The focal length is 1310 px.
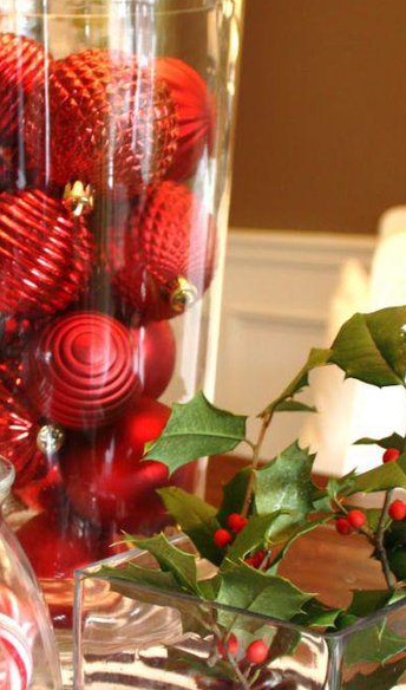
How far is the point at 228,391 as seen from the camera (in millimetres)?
3457

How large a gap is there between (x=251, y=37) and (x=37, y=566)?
8.58ft

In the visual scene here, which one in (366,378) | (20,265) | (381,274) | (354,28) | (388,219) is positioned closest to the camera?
(366,378)

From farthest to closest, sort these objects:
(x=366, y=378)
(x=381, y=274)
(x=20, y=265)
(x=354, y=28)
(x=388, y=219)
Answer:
(x=354, y=28) > (x=388, y=219) > (x=381, y=274) > (x=20, y=265) > (x=366, y=378)

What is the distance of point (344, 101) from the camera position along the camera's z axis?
10.0 ft

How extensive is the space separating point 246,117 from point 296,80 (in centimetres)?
19

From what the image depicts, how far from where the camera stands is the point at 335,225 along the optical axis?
3105 millimetres

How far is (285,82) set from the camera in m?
3.20

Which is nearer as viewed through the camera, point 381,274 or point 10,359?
point 10,359

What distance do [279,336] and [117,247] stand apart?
2.44m

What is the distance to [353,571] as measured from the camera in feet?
2.15

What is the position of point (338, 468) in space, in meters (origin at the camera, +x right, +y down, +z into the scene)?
(0.21, 0.19, 2.07)

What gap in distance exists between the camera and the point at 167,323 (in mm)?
881

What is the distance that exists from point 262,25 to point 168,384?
2.48 meters

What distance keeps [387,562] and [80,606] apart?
0.15 meters

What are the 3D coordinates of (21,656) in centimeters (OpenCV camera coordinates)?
(-8, 13, 55)

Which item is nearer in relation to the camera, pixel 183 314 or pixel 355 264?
pixel 183 314

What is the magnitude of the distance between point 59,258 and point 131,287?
5 centimetres

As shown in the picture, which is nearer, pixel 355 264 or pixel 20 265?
pixel 20 265

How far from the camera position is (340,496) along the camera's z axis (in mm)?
607

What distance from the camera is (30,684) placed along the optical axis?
55 cm

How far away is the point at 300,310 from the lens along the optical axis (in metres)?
3.20

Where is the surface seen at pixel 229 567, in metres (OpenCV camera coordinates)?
(0.01, 0.09, 0.55)
